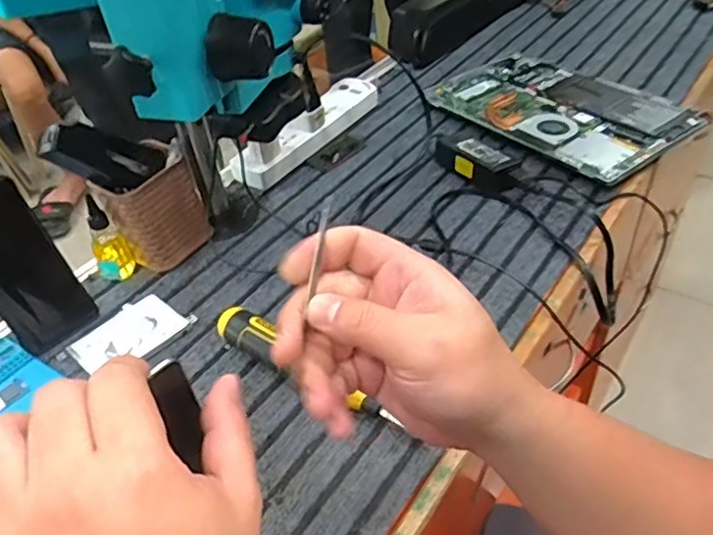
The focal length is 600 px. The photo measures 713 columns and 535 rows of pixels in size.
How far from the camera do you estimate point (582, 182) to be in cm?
69.9

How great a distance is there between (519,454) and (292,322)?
13.9cm

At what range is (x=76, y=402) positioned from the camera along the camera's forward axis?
243mm

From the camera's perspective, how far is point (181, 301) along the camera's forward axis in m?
0.636

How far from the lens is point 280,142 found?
0.789 metres

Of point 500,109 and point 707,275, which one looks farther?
point 707,275

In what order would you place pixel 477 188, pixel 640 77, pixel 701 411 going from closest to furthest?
pixel 477 188
pixel 640 77
pixel 701 411

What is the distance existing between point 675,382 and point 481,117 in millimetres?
975

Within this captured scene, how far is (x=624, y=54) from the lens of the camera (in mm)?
935

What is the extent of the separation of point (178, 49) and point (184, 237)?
0.791 feet

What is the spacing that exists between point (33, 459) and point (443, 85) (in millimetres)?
794

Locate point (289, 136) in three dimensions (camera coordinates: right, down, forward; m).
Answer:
(-0.085, -0.167, 0.798)

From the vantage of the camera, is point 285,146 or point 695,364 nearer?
point 285,146

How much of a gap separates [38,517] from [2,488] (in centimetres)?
2.1

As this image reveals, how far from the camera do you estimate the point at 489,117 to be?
0.819 m

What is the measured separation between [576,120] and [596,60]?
0.194 meters

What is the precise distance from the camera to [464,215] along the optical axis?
0.694 meters

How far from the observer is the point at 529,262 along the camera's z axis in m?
0.626

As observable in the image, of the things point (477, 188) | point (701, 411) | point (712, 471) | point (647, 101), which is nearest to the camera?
point (712, 471)

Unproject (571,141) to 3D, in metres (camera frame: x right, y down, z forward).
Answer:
(0.271, -0.157, 0.759)

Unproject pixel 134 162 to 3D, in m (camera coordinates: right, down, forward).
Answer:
(-0.228, -0.107, 0.644)

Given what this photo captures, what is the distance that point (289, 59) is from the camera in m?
0.627

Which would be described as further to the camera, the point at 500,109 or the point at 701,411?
the point at 701,411
